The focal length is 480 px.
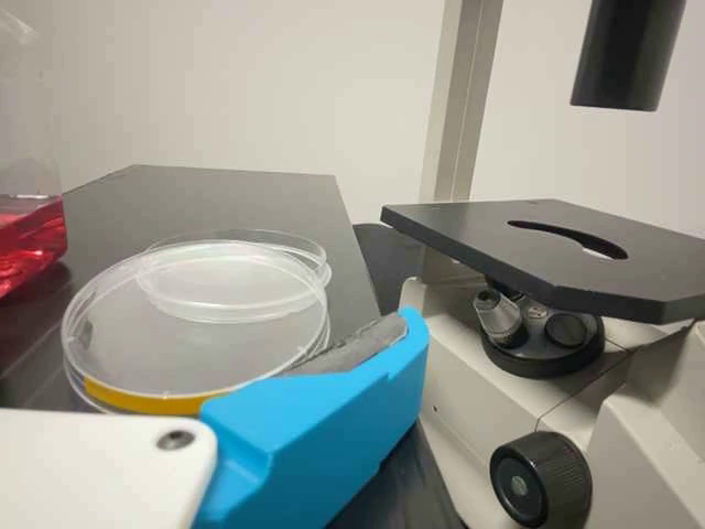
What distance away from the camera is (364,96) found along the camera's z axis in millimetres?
990

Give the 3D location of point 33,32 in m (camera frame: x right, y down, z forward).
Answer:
(-0.152, -0.110, 0.231)

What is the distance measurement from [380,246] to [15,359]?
686mm

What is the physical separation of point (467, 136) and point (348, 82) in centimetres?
64.5

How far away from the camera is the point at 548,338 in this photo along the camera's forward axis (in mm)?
302

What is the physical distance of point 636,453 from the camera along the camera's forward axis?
0.737 ft

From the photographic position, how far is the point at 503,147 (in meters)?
1.036

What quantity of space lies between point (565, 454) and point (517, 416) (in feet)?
0.141

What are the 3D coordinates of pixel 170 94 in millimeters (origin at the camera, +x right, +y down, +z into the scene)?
(-371, -343, 982)

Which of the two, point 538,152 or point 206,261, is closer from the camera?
point 206,261

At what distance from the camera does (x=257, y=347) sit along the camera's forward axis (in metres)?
0.195

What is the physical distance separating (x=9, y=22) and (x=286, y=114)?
2.654 ft

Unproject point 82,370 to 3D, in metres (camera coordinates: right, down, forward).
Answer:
(-0.090, 0.036, 0.162)

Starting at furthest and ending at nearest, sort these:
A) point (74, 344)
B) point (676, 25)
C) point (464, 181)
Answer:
point (464, 181) → point (676, 25) → point (74, 344)

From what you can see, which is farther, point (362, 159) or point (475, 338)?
point (362, 159)

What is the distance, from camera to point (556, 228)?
13.05 inches

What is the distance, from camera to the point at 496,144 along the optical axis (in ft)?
3.397

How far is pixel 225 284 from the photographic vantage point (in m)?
0.237

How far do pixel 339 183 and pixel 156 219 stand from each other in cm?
70.7

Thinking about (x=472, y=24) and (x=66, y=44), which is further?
(x=66, y=44)

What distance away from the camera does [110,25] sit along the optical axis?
94.0 cm

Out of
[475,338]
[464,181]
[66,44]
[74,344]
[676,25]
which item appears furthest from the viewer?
[66,44]

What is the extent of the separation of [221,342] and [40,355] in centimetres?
6.5
